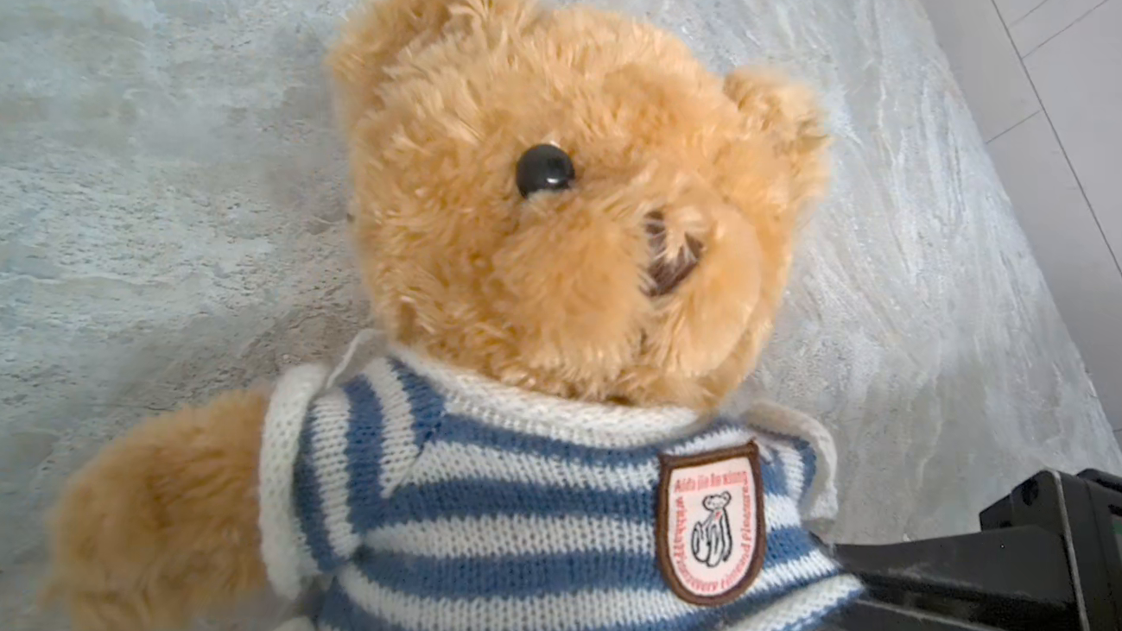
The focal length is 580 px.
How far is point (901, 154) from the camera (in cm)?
52.3
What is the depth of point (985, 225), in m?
0.57
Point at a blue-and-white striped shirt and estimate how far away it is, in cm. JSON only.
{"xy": [464, 498], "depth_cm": 13.0}
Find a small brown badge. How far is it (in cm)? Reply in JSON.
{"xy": [712, 509], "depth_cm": 14.1}
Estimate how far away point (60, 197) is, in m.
0.19
